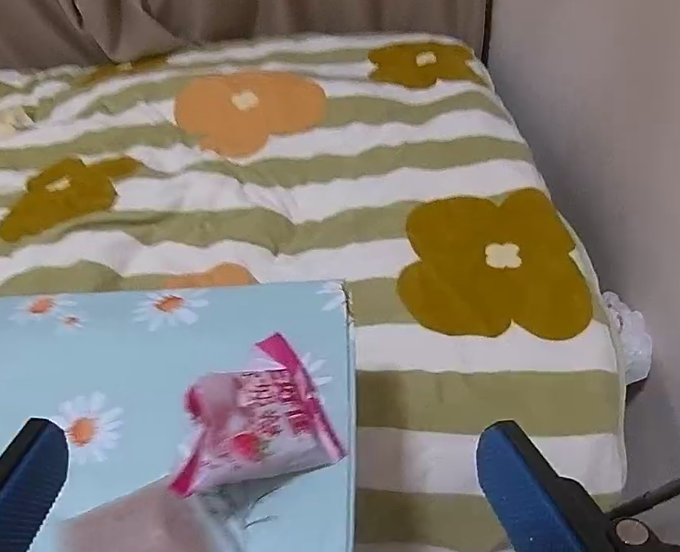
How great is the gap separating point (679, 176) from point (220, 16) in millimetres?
1108

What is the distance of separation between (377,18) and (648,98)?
86.6cm

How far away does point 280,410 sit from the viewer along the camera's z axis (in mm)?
281

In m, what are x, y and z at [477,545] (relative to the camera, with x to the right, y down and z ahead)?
(0.159, 0.289, 0.463)

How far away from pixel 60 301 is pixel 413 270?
416mm

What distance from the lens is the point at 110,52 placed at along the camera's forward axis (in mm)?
1057

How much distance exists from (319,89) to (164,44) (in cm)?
50.9

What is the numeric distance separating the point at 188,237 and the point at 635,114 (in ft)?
2.302

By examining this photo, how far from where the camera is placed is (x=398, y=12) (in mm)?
1201

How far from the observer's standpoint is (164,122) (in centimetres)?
86.2

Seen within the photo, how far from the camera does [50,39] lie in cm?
112.3

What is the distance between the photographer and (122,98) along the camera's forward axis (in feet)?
2.977

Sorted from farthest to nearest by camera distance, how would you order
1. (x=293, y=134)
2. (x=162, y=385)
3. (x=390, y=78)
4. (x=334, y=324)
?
1. (x=390, y=78)
2. (x=293, y=134)
3. (x=334, y=324)
4. (x=162, y=385)

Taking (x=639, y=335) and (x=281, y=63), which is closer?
(x=639, y=335)

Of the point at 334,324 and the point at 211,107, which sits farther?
the point at 211,107

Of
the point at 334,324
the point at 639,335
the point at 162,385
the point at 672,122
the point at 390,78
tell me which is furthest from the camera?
the point at 390,78

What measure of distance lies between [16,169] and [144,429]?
0.805 metres

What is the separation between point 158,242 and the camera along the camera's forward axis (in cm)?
68.4

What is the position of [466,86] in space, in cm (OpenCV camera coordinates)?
(25.5, -36.5, 89.0)

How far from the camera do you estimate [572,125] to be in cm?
82.5

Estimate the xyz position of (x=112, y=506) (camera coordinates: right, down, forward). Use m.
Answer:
(-0.127, 0.134, 0.237)

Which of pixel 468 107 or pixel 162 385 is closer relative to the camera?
pixel 162 385

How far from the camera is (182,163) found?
0.783m
